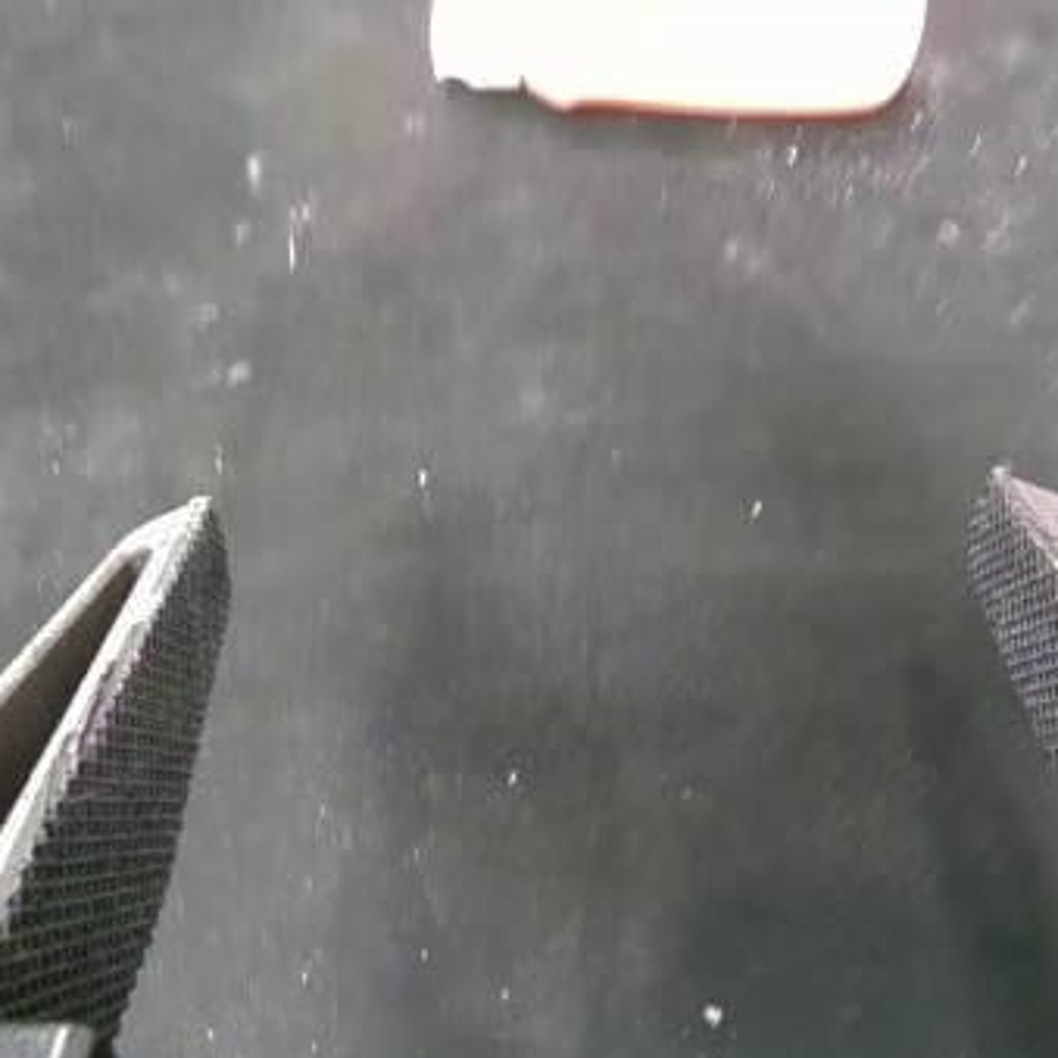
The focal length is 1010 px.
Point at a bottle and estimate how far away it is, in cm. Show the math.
Pixel: (678, 51)
Edges: (432, 59), (912, 59)
Size in the image = 912 - 432 = 480 px
Actual size ≈ 11.7 cm
Distance from the camera = focal length × actual size / size in the image = 1010 × 11.7 / 480 = 24.6 cm
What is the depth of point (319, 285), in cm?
23.9
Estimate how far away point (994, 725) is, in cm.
19.8
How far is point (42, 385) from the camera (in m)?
0.230
